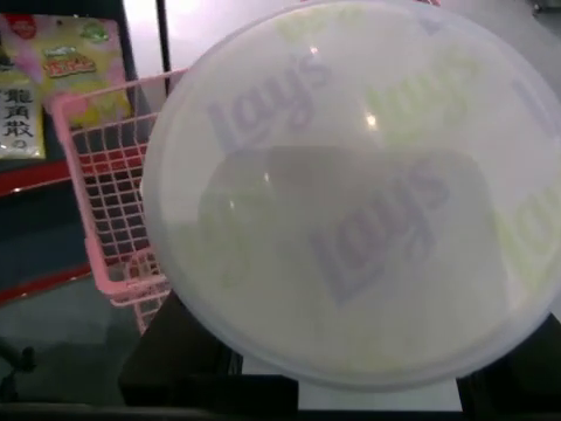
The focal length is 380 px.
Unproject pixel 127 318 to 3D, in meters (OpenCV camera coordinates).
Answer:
(-0.429, 0.306, 1.112)

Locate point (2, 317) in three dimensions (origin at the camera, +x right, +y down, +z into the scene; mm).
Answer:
(-725, 280, 1055)

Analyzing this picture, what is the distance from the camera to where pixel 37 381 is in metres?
1.025

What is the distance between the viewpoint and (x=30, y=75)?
0.672 metres

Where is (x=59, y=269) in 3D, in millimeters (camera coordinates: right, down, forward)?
(-562, 151, 1015)

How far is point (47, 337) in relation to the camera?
106.0cm

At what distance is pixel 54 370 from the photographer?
3.411ft

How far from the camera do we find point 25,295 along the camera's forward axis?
3.481 ft

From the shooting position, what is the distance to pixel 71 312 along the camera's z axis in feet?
3.567

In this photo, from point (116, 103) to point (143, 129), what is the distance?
0.067 m

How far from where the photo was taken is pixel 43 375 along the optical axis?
1032 millimetres

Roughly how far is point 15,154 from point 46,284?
1.561ft

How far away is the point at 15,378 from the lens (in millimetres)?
1019

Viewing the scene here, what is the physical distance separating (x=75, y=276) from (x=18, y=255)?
0.465 feet

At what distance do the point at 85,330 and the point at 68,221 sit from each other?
0.300 meters

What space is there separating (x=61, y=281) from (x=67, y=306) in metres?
0.076

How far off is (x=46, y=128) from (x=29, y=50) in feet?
0.497

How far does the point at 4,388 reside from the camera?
98.9 centimetres
